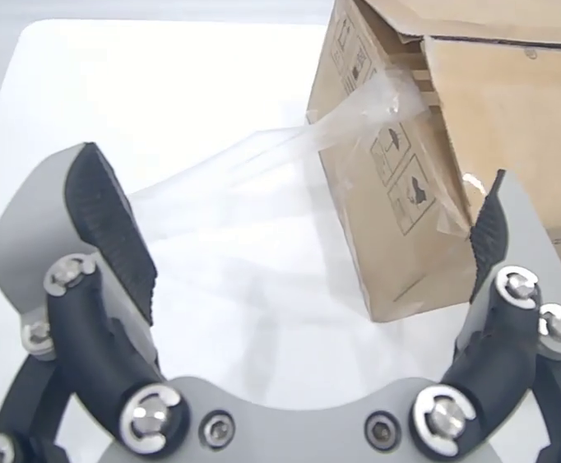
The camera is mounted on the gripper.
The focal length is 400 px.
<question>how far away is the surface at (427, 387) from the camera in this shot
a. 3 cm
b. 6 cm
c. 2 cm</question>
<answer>b.</answer>
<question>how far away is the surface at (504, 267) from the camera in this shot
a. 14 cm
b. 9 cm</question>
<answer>b.</answer>
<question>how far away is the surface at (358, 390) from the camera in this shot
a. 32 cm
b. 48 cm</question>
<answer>a.</answer>
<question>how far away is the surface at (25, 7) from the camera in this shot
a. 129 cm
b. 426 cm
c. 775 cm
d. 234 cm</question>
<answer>a.</answer>
